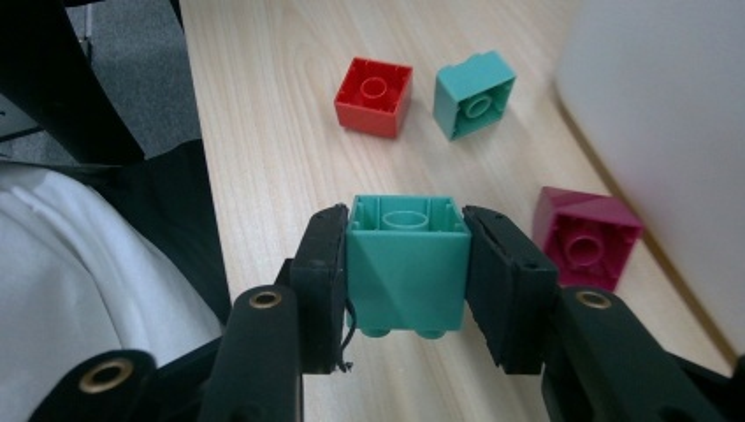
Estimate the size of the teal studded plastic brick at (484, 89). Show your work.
Real size ≈ 3.8 cm
Edges: (434, 109), (513, 78)
Size in the image = √((513 − 434)² + (109 − 78)²) = 85 px
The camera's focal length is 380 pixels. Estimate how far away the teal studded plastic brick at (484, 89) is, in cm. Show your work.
Distance = focal length × real size / size in the image = 380 × 3.8 / 85 = 17.0 cm
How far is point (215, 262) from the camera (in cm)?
25.3
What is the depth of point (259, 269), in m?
0.178
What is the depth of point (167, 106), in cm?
104.6
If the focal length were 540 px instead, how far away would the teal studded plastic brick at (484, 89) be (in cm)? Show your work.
Distance = focal length × real size / size in the image = 540 × 3.8 / 85 = 24.1 cm
